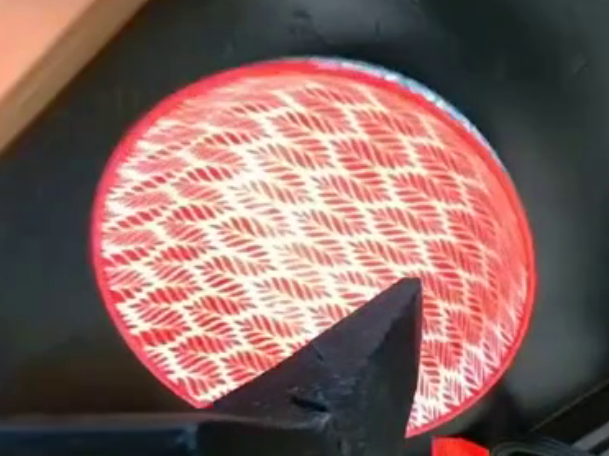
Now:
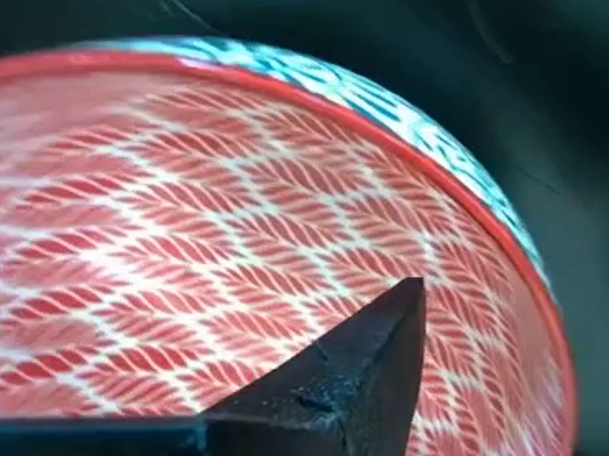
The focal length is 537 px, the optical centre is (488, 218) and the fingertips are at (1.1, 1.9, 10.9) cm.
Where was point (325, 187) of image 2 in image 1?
[382, 162]
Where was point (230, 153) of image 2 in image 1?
[326, 130]
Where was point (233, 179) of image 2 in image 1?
[322, 148]
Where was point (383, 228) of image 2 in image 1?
[415, 196]
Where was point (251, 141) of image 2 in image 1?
[343, 125]
